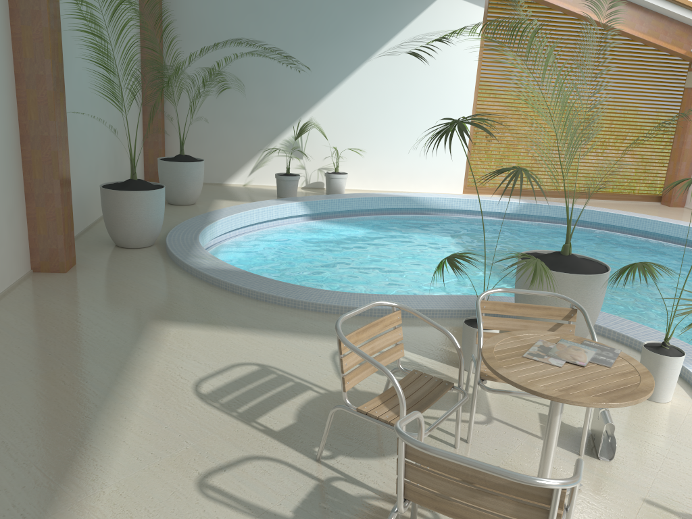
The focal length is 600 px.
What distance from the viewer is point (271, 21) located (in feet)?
32.9

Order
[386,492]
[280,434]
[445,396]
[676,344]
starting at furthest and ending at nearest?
1. [676,344]
2. [445,396]
3. [280,434]
4. [386,492]

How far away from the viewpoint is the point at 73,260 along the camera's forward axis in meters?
5.69

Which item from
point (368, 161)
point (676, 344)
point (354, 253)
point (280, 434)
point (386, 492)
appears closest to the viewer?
point (386, 492)

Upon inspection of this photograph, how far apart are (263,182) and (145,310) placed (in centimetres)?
626

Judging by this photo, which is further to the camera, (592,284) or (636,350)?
(636,350)

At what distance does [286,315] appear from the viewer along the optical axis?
190 inches

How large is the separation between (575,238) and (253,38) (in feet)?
20.4

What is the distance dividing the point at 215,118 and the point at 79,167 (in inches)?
155

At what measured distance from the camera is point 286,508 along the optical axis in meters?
2.63

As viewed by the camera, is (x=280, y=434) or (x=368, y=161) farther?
(x=368, y=161)

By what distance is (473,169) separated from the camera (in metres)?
19.0

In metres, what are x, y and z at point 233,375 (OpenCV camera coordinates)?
(-0.71, 0.73, 3.79)

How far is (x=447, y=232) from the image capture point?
9.26 metres

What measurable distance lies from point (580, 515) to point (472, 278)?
4453mm

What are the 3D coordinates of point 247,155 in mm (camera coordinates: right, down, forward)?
(-1737, -1832, 10586)

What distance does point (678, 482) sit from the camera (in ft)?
9.84

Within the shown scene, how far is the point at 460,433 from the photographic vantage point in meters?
3.31

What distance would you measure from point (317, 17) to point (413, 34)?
168 centimetres

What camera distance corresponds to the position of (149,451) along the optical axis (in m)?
2.97

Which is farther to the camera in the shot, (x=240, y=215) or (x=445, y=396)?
(x=240, y=215)

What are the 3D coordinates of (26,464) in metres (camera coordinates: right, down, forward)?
(-1.50, 0.96, 2.81)

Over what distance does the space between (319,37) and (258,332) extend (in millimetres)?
7154
